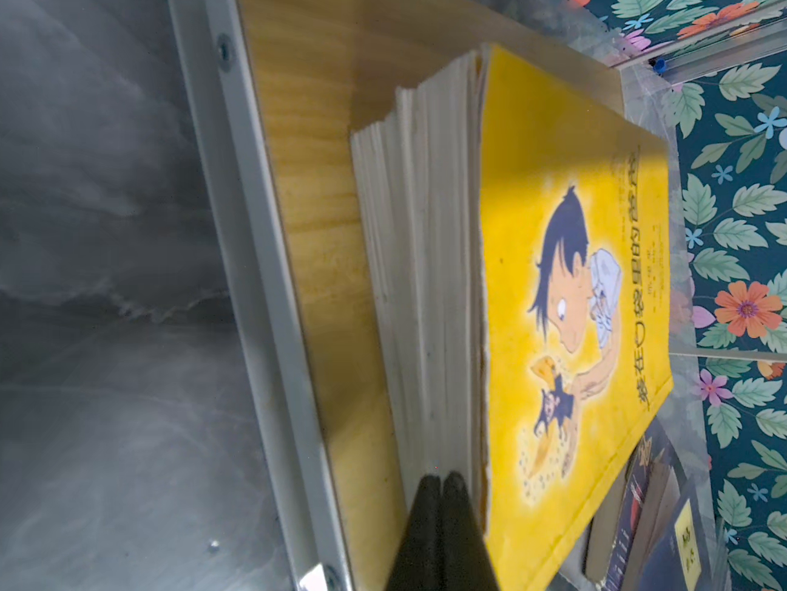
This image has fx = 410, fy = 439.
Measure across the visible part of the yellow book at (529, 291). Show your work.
Physical size ~ 15.4 cm
Opposite edges: (494, 46), (568, 551)
Size in pixels = sqrt((568 - 494)**2 + (551 - 46)**2) = 510 px
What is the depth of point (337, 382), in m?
0.107
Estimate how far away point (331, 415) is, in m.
0.105
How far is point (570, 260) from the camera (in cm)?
13.7
